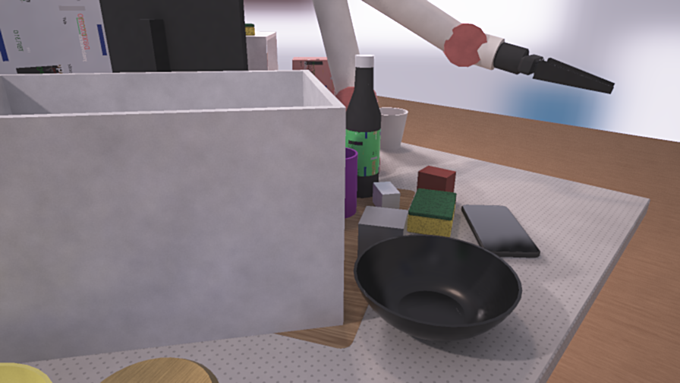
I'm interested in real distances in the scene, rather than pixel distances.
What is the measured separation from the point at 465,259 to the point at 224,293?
0.27 metres

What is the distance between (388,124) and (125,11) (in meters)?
0.59

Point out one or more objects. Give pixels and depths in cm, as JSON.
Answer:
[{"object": "block", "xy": [385, 195], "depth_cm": 67.2}, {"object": "sponge", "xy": [432, 213], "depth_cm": 61.0}, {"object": "cup", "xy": [392, 128], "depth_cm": 98.2}, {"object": "bottle", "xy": [364, 126], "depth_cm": 69.6}]

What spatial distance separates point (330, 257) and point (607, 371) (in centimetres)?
138.9

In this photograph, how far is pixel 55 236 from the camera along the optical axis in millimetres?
352

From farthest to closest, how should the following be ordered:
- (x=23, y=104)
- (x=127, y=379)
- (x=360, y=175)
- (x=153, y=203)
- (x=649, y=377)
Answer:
1. (x=649, y=377)
2. (x=360, y=175)
3. (x=23, y=104)
4. (x=153, y=203)
5. (x=127, y=379)

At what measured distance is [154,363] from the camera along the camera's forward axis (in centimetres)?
24.2

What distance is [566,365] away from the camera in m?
1.40

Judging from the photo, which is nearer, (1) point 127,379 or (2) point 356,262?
(1) point 127,379

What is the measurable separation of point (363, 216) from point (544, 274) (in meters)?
0.23

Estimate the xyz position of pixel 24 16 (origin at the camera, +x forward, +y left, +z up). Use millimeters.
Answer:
(991, 719, 399)

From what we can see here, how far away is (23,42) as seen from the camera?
1.00 meters

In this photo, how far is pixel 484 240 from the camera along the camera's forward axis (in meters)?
0.59

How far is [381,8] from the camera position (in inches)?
30.42

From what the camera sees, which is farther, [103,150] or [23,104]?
[23,104]

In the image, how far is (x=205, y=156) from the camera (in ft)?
1.15

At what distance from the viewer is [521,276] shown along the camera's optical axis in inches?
20.65

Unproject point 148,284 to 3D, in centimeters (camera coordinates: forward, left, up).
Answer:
(38.3, 16.9, -8.2)
